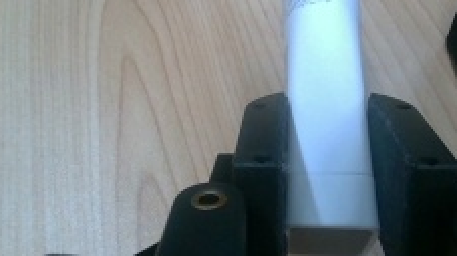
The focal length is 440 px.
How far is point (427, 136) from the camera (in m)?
0.084
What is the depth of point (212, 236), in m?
0.064
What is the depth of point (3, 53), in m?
0.164
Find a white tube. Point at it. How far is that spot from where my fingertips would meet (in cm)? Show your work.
Where the fingertips would meet: pixel (317, 137), depth ≈ 11.2 cm
White tube: pixel (333, 214), depth ≈ 8.7 cm
Forward = object depth - fingertip depth = 8.7 - 11.2 = -2.5 cm
Right of the fingertips ≈ 0.1 cm
Down from the fingertips ≈ 1.4 cm
Distance = sqrt(forward^2 + right^2 + down^2) = sqrt((-2.5)^2 + 0.1^2 + 1.4^2) = 2.9 cm
